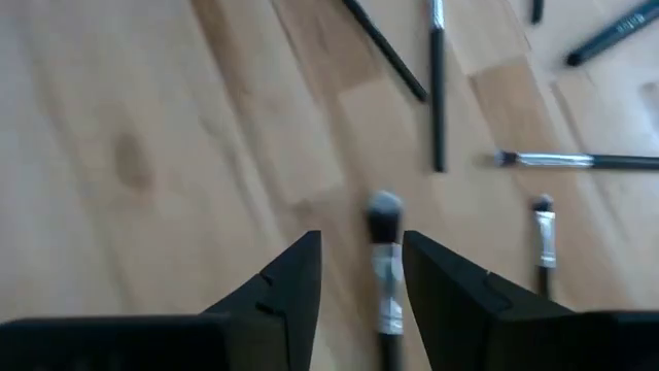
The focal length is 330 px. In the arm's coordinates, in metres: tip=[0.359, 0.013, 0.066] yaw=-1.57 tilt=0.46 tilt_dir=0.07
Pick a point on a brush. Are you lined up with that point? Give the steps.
Brush: pixel (385, 204)
Where the gripper would land: (359, 232)
Gap right in the image: about 0.014 m
Gap up in the image: about 0.015 m
Image right, in the arm's axes = (cos(yaw), sin(yaw)) = (cos(-1.57), sin(-1.57)) = (0.001, -1.000)
Image up, in the arm's axes = (-sin(yaw), cos(yaw)) = (1.000, 0.001)
Move = gap right * image right + gap up * image up = 0.014 * (0.001, -1.000) + 0.015 * (1.000, 0.001) = (0.015, -0.014) m
New position = tip + move = (0.359, 0.013) + (0.015, -0.014) = (0.374, -0.001) m
Length of the move = sqrt(0.015^2 + (-0.014)^2) = 0.021 m
Lined up (within 0.02 m)? 0.021 >= 0.02, so no
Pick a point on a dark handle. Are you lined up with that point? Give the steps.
Dark handle: pixel (438, 112)
Where the gripper would land: (359, 232)
Gap right in the image: about 0.044 m
Gap up in the image: about 0.067 m
Image right, in the arm's axes = (cos(yaw), sin(yaw)) = (cos(-1.57), sin(-1.57)) = (0.001, -1.000)
Image up, in the arm's axes = (-sin(yaw), cos(yaw)) = (1.000, 0.001)
Move = gap right * image right + gap up * image up = 0.044 * (0.001, -1.000) + 0.067 * (1.000, 0.001) = (0.067, -0.044) m
New position = tip + move = (0.359, 0.013) + (0.067, -0.044) = (0.426, -0.031) m
Length of the move = sqrt(0.067^2 + (-0.044)^2) = 0.080 m
Lined up (within 0.02 m)? 0.080 >= 0.02, so no
